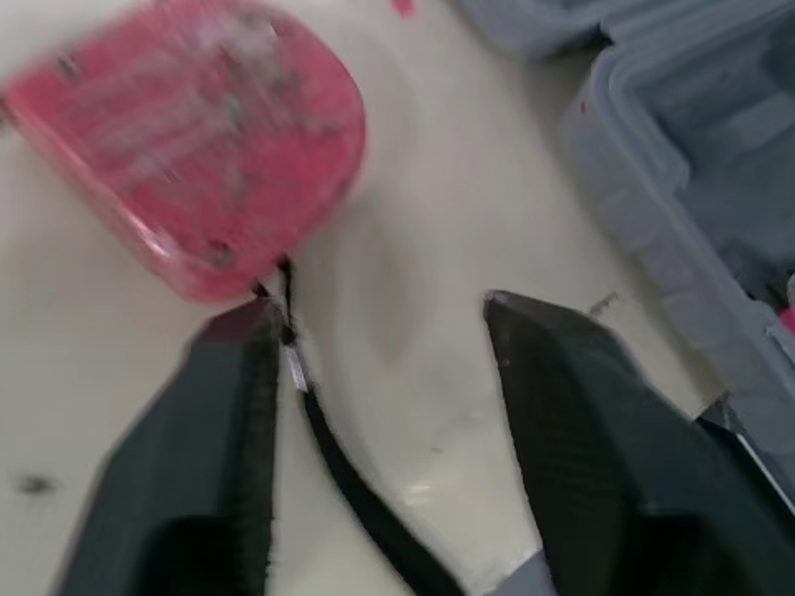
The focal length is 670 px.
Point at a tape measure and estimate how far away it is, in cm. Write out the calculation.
Position in the image: (191, 136)
Opposite edges: (103, 28), (313, 228)
Span in the image = √((313 - 103)² + (228 - 28)²) = 290 px
Real span ≈ 5.4 cm
Distance = focal length × real span / span in the image = 670 × 5.4 / 290 = 12.5 cm
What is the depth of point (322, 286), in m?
0.128
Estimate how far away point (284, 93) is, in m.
0.125
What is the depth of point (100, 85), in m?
0.118
